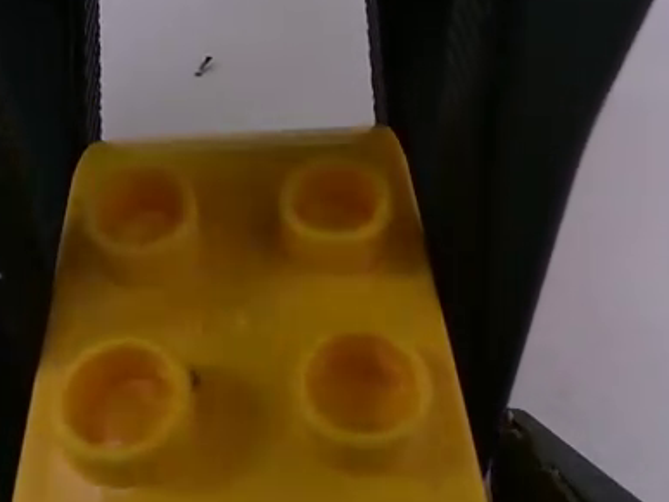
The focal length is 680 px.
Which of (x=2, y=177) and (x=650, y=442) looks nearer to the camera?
(x=2, y=177)

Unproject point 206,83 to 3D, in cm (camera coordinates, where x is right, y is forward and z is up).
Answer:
(-3.0, 15.5, 3.9)

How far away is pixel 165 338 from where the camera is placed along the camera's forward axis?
5.5cm

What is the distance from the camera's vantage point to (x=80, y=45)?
0.08 metres

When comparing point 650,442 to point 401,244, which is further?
point 650,442

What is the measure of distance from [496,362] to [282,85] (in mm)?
106

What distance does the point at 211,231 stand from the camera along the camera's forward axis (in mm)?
61

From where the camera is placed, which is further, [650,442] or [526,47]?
[650,442]

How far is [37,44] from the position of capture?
7.1 cm

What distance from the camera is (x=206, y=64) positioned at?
160 mm

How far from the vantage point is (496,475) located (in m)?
0.10

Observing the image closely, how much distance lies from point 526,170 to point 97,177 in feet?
0.12

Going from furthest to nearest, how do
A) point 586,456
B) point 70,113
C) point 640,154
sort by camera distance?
point 640,154
point 586,456
point 70,113

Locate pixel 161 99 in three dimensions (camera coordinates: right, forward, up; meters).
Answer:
(-0.040, 0.152, 0.035)

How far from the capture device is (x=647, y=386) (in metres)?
0.12

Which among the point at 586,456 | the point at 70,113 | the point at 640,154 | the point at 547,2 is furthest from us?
the point at 640,154

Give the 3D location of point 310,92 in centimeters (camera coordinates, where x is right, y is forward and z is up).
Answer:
(-0.6, 15.4, 3.6)

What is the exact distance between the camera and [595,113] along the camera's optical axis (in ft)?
0.17

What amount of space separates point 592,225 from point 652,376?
3.1 cm

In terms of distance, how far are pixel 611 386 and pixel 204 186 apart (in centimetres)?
8.2

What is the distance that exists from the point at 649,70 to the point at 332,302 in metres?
0.14

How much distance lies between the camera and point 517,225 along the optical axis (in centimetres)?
5.5

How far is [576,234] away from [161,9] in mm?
116
